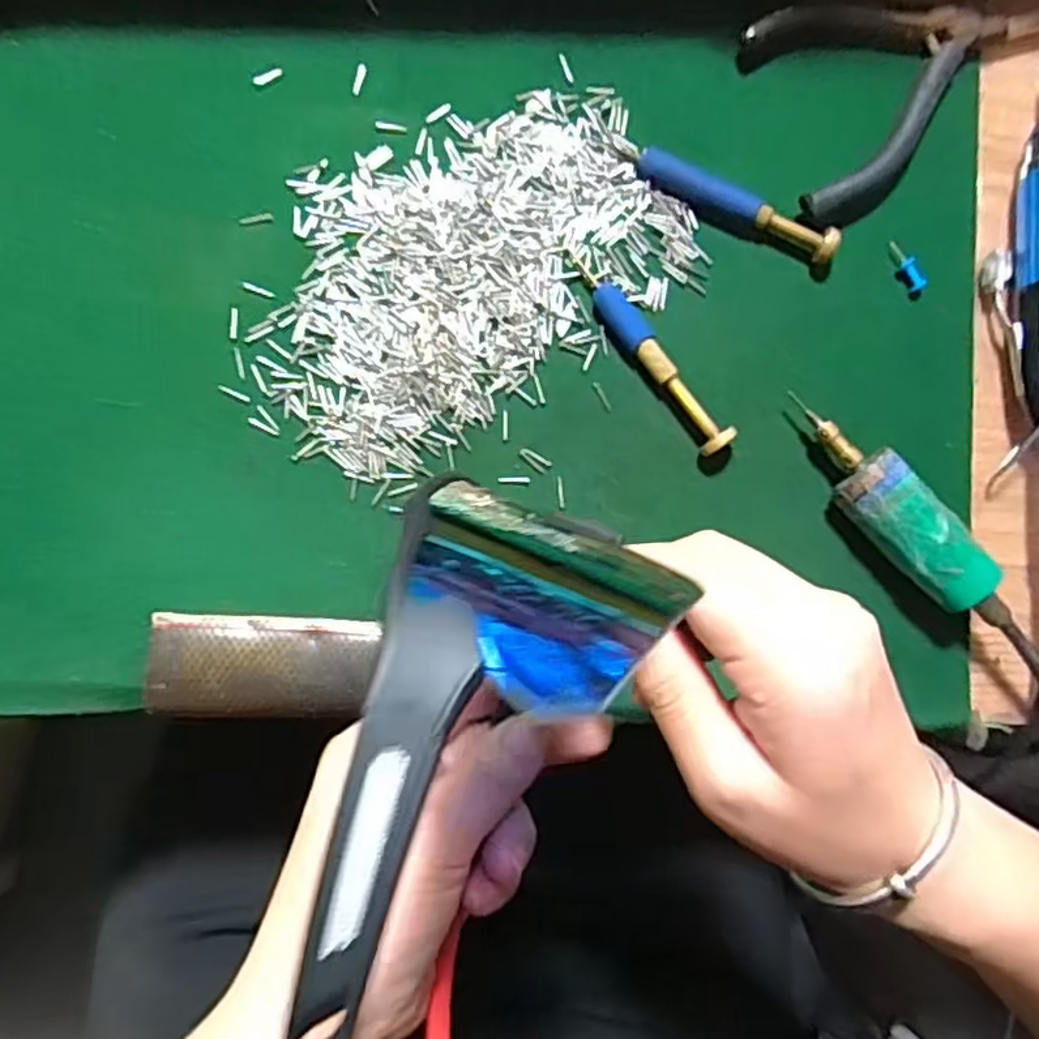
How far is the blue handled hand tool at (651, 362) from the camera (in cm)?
32.1
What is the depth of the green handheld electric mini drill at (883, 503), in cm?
31.9
